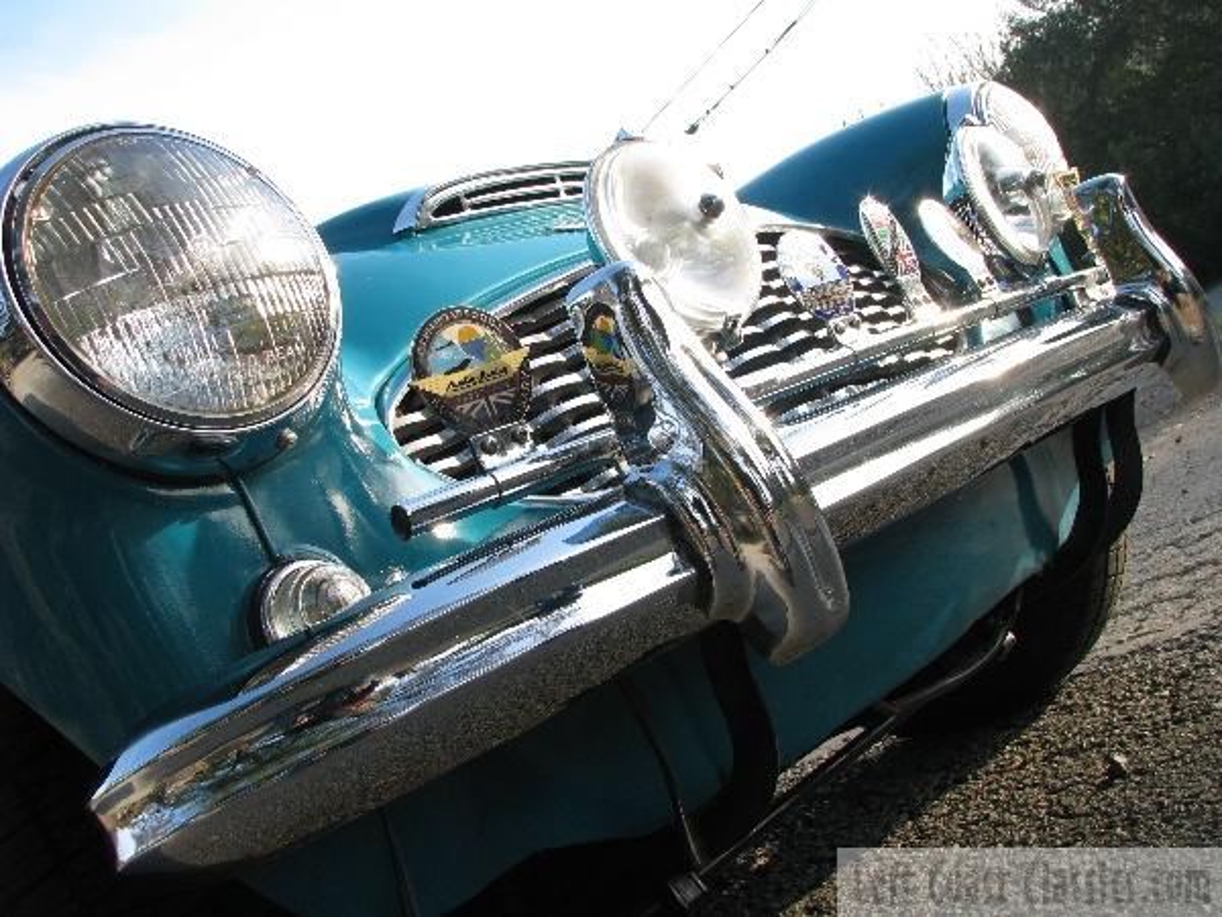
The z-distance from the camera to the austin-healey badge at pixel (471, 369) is 134 centimeters.
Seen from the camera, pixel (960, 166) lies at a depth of 179 centimeters.
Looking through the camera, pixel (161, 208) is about 114 centimeters away.
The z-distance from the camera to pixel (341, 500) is 126 centimeters.
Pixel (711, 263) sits 149 centimeters from the camera.
